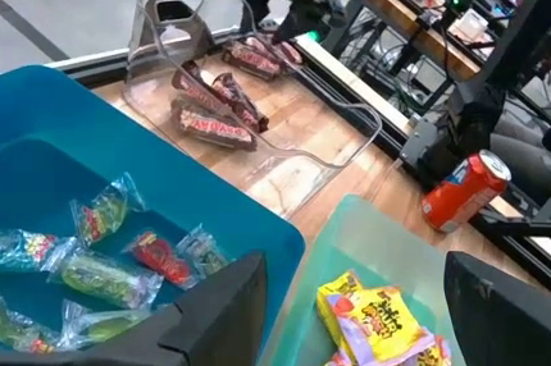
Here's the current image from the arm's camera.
Relative to the gripper, which way, right or left in the camera view, is the yellow packet at (385, 335)'s sideways misalignment?
1) right 2) left
1)
In a horizontally flipped copy of this image, which side of the yellow packet at (385, 335) would the brown Payday candy bar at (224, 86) be on, right or left?
1) left 2) right
2)
If the gripper moved a little to the right in this view, would it get closer to the brown Payday candy bar?
1) yes 2) no
2)
With image rows numbered from the top starting at zero, is the row number of the yellow packet at (385, 335) smaller than that of the brown Payday candy bar?
1) no 2) yes
1)
With y measured downward from the top of the image, whose center has the higher y number, the brown Payday candy bar or the yellow packet at (385, 335)?
1) the brown Payday candy bar 2) the yellow packet
2)
